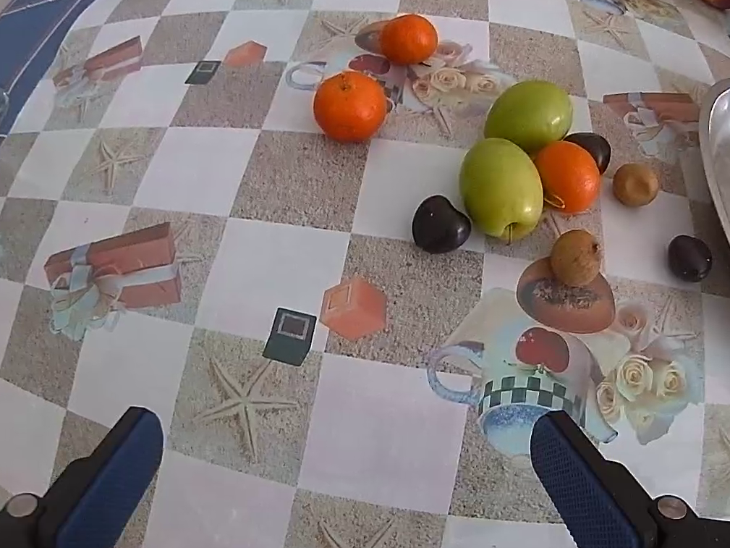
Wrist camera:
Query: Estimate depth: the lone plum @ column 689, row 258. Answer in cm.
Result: 17.9 centimeters.
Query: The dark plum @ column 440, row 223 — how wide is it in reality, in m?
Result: 0.027 meters.
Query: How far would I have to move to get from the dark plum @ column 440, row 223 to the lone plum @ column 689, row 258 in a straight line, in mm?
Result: 138 millimeters.
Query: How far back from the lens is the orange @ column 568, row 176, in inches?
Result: 7.5 inches.
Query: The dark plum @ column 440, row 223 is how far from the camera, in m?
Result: 0.198 meters.
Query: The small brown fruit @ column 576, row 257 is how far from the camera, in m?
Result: 0.182 meters.
